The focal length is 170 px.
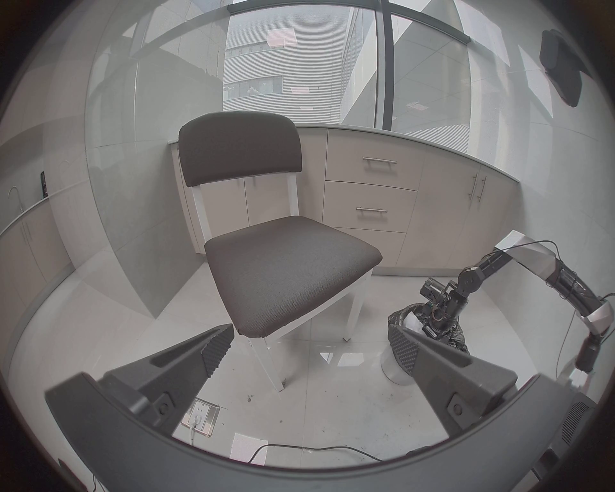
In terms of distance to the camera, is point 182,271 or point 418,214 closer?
point 418,214

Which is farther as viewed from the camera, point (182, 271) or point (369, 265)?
point (182, 271)

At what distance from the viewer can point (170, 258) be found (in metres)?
0.74

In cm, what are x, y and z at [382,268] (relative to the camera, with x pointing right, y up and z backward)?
(47.8, -13.3, -98.0)

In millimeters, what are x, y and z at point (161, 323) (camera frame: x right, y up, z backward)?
(-723, -377, -607)

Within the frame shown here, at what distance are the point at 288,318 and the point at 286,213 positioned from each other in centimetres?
62.0

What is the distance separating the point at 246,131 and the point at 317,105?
0.83 metres

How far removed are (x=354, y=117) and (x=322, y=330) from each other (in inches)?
50.87

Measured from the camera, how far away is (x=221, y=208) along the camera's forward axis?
0.79 metres

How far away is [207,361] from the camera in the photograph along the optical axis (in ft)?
0.21

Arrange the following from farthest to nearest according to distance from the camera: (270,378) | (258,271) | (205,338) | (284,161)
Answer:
(284,161), (270,378), (258,271), (205,338)

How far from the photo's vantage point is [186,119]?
0.66m

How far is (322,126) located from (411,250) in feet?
2.55

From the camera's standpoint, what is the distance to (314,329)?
0.68 meters

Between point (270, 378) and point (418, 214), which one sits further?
point (418, 214)

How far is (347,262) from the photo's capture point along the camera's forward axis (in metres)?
0.35

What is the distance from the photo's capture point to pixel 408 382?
422 mm

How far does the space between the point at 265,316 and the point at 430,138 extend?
1.47 m

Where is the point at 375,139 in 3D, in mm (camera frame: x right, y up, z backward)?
(283, 448, -581)

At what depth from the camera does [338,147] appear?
24.23 inches

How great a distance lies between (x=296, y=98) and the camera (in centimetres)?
88.1

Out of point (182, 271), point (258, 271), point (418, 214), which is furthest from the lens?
point (182, 271)

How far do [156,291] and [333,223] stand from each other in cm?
96.7
